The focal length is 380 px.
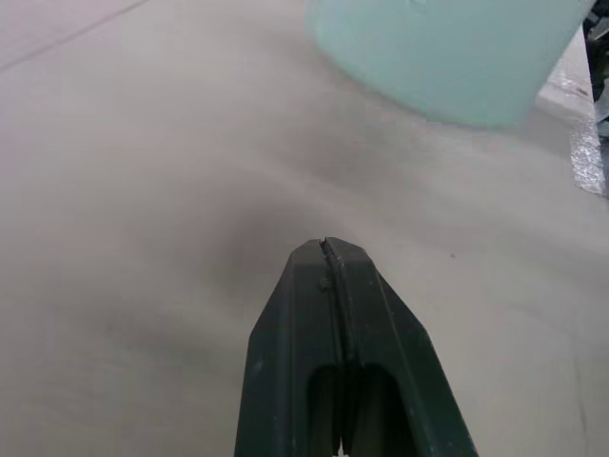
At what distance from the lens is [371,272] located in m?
0.07

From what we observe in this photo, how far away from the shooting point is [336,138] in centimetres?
23.1

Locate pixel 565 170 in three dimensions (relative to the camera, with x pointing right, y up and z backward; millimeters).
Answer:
(192, 41, -273)

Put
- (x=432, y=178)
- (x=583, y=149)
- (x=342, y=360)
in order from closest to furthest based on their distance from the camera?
1. (x=342, y=360)
2. (x=432, y=178)
3. (x=583, y=149)

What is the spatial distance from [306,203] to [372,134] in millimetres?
85

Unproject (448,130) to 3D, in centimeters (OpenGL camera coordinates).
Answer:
(10.3, 6.9, -27.0)

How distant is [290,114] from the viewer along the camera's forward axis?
23.5 centimetres

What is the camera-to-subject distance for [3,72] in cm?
21.1

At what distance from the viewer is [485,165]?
0.825ft

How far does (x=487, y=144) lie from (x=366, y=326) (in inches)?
9.97

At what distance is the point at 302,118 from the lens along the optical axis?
23.6 centimetres

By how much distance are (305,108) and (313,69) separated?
0.177 ft

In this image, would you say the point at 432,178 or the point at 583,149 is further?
the point at 583,149

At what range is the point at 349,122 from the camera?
246 mm

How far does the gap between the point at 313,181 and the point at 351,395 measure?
5.86 inches

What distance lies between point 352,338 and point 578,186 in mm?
281

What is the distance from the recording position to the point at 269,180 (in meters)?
0.19

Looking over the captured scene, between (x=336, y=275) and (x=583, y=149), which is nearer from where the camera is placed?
(x=336, y=275)

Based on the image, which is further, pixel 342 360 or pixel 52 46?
pixel 52 46

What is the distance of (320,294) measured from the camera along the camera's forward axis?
0.07 meters

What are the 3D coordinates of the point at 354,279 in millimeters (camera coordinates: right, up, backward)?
(9, -10, -69)

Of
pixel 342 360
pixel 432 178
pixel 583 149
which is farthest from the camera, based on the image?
pixel 583 149

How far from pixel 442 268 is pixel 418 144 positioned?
10.2 centimetres
